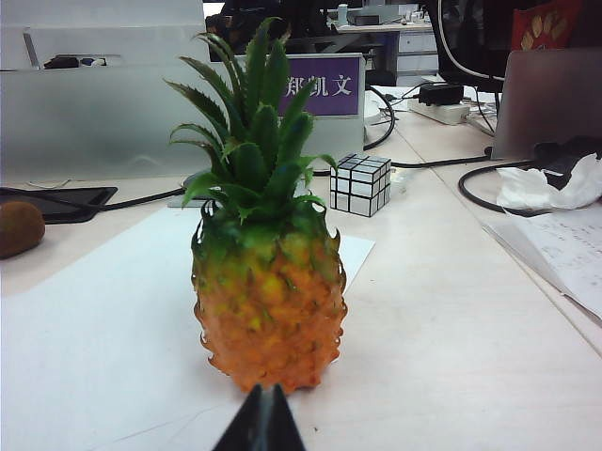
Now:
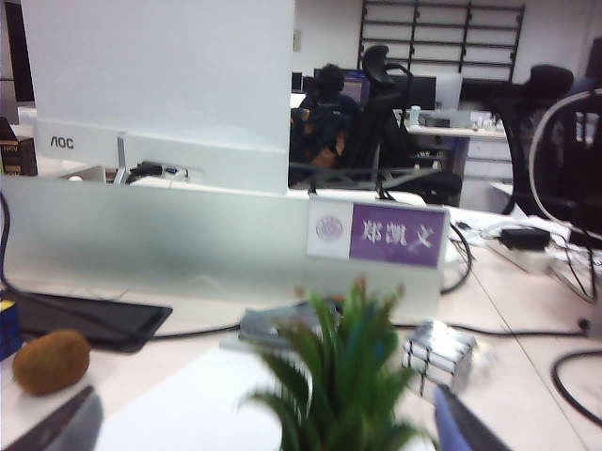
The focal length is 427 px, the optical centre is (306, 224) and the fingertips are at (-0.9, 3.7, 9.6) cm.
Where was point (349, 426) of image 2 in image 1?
[258, 121]
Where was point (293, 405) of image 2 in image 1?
[214, 134]
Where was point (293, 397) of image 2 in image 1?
[215, 128]
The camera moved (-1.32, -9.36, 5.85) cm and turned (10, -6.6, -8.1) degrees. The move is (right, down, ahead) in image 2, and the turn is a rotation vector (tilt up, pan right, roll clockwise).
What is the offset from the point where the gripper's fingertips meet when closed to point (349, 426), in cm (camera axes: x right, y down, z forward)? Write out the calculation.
In image 1: (258, 121)
Lens distortion: small
With the camera's turn undone = (258, 121) rotated by (-10, 6.6, 8.1) degrees = (317, 195)
Disparity in y = 195 - 426 = -231 px
Pixels from centre = 195 - 224 = -29 px
Depth = (focal length · move down - pixels from centre · move ahead) / disparity = (427 · (-9.36) - (-29) · 5.85) / (-231) = (-3996.72 - (-169.65)) / (-231) = -3827.07 / (-231) = 16.6 cm
Right of the camera = (x - centre x) · depth / focal length = (349 - 306) · 16.6 / 427 = 1.7 cm
Down from the camera = (y - centre y) · depth / focal length = (426 - 224) · 16.6 / 427 = 7.9 cm
From the fingertips = (right, down, depth) - fingertips = (1.7, 7.9, 16.6) - (-0.9, 3.7, 9.6) = (2.6, 4.2, 7.0) cm
Between the fingers? no
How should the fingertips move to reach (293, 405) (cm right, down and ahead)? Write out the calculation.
In image 1: (214, 134)
Lens distortion: small
With the camera's turn undone = (214, 134) rotated by (-10, 6.6, 8.1) degrees = (274, 202)
Disparity in y = 202 - 405 = -203 px
Pixels from centre = 202 - 224 = -22 px
Depth = (focal length · move down - pixels from centre · move ahead) / disparity = (427 · (-9.36) - (-22) · 5.85) / (-203) = (-3996.72 - (-128.7)) / (-203) = -3868.02 / (-203) = 19.1 cm
Right of the camera = (x - centre x) · depth / focal length = (293 - 306) · 19.1 / 427 = -0.6 cm
Down from the camera = (y - centre y) · depth / focal length = (405 - 224) · 19.1 / 427 = 8.1 cm
From the fingertips = (right, down, depth) - fingertips = (-0.6, 8.1, 19.1) - (-0.9, 3.7, 9.6) = (0.3, 4.4, 9.5) cm
Between the fingers? no
